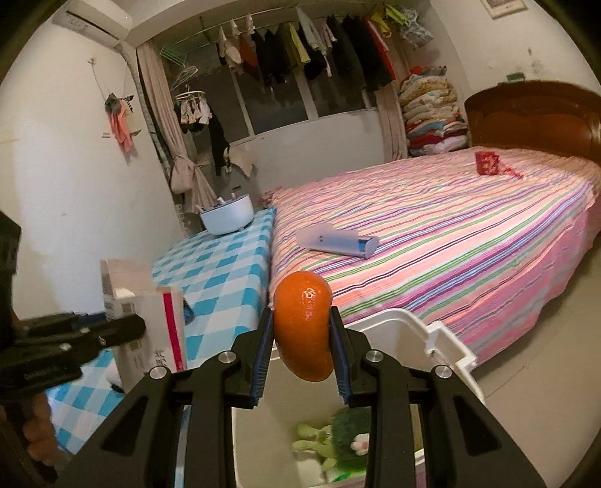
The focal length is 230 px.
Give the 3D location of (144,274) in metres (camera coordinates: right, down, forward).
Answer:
(-0.113, 0.013, 0.139)

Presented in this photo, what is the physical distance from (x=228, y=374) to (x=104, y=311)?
0.13 m

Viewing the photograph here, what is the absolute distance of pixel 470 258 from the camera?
0.32 meters

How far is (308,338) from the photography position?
0.10m

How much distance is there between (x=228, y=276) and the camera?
50.5cm

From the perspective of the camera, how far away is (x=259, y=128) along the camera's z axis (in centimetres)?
245.2

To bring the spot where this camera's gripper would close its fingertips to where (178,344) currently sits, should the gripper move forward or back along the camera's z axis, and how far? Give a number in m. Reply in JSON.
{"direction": "forward", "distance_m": 0.021}

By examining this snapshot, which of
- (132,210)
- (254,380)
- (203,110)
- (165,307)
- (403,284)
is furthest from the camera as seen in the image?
(203,110)

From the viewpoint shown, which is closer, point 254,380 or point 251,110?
point 254,380

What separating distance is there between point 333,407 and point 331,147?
2813 mm

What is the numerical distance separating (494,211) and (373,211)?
0.32 m

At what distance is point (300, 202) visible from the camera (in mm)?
1017

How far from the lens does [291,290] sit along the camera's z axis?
0.380ft

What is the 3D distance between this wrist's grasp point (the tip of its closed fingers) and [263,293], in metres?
0.34

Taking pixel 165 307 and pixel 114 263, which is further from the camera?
pixel 165 307

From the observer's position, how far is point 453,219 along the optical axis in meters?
0.40

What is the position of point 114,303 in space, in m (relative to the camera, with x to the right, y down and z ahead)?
(-0.129, 0.033, 0.120)

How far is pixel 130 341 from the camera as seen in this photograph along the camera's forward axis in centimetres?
11.9

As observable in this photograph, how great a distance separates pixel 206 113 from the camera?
5.243 ft

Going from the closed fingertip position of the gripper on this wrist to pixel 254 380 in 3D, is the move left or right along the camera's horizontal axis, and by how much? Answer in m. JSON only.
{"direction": "left", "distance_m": 0.017}

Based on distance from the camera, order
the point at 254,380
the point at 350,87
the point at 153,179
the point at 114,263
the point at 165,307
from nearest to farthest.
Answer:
1. the point at 254,380
2. the point at 114,263
3. the point at 165,307
4. the point at 153,179
5. the point at 350,87

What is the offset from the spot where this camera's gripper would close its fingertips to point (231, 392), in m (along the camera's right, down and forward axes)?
(-0.023, 0.008, -0.066)

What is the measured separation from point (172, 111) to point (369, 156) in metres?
2.31

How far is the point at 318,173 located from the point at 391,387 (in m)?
2.85

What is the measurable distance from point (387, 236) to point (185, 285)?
19.12 inches

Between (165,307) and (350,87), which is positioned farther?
(350,87)

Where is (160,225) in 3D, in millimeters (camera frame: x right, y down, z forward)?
(-950, -206, 1363)
